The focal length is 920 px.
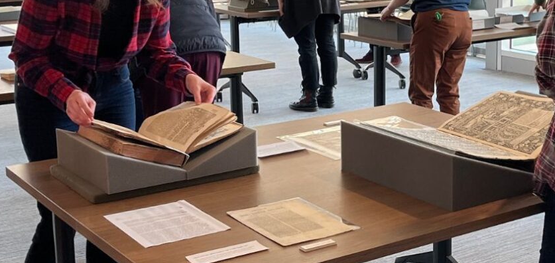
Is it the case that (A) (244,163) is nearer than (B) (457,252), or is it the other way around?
(A) (244,163)

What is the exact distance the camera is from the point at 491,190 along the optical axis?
6.68 ft

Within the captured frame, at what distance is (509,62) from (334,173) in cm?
571

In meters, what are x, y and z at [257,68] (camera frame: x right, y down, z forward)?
(-0.09, -0.30, 4.39)

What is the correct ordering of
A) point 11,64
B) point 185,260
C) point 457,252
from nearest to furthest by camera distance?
point 185,260 < point 457,252 < point 11,64

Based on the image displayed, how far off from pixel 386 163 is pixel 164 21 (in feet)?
2.94

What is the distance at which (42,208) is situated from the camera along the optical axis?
2.66 m

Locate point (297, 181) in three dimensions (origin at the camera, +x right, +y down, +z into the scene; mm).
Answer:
(50, 122, 2262)

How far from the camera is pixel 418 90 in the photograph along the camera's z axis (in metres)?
5.31

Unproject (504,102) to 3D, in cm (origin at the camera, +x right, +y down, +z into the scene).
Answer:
(59, -7, 236)

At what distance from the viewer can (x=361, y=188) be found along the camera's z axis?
2.19 m

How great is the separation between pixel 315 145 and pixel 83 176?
673 millimetres

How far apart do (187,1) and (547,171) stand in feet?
7.96

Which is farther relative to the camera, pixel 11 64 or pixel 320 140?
pixel 11 64

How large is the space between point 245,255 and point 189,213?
0.28m

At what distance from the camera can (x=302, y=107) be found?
21.4 feet

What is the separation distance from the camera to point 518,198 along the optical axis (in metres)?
2.06

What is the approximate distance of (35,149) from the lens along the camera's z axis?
2709mm

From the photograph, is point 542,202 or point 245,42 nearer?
point 542,202

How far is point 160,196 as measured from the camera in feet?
7.11

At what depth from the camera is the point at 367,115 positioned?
2864 millimetres

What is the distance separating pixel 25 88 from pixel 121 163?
0.69m

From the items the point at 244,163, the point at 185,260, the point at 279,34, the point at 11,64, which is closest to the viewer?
the point at 185,260
